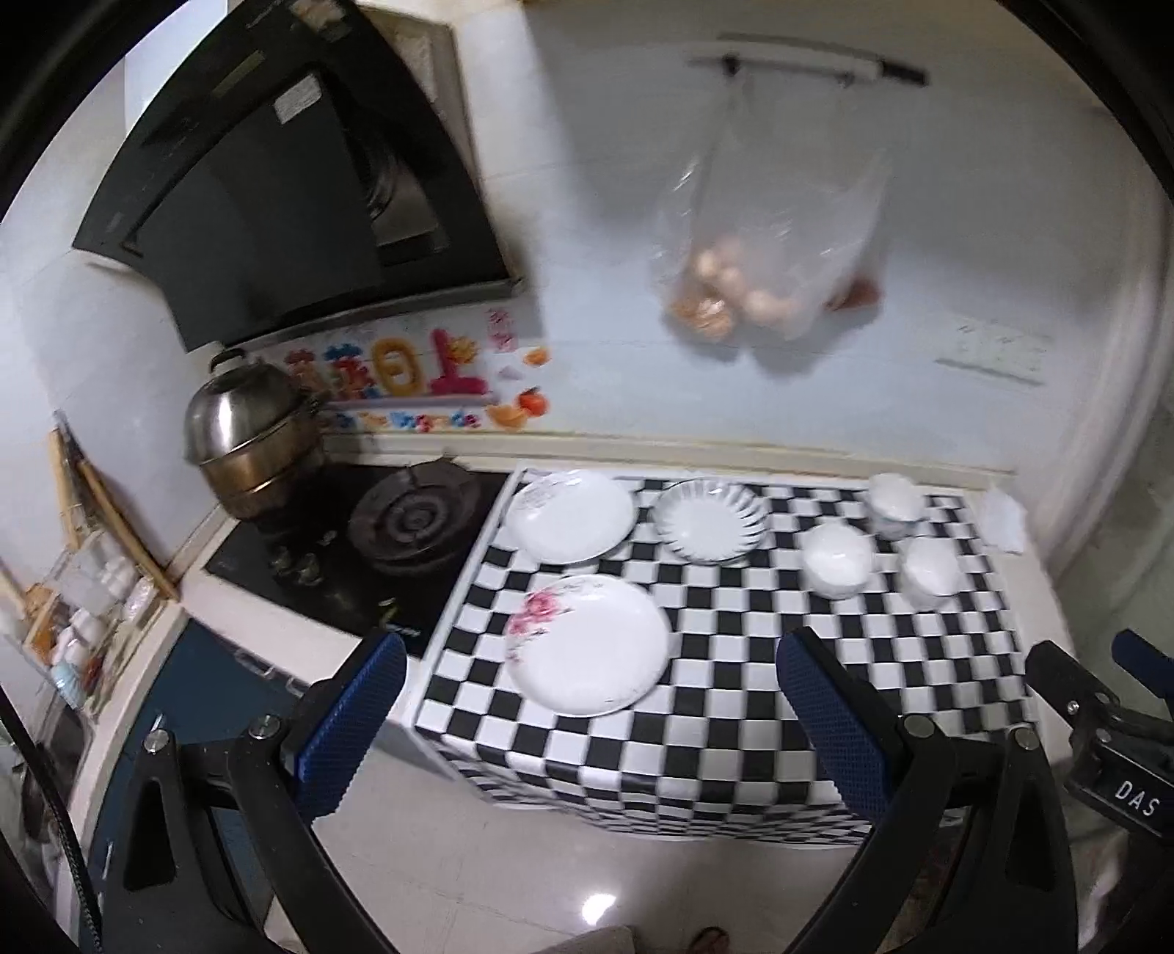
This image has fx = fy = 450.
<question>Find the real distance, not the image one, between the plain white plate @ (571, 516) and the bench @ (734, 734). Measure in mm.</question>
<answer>438 mm</answer>
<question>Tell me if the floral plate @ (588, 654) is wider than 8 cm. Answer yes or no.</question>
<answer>yes</answer>
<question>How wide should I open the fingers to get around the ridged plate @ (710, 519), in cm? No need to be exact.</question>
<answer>18 cm</answer>
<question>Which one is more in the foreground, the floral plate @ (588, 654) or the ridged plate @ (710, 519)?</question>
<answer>the floral plate</answer>
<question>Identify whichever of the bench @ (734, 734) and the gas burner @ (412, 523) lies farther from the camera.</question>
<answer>the gas burner</answer>
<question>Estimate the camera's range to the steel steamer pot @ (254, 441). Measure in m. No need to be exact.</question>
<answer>0.63 m</answer>
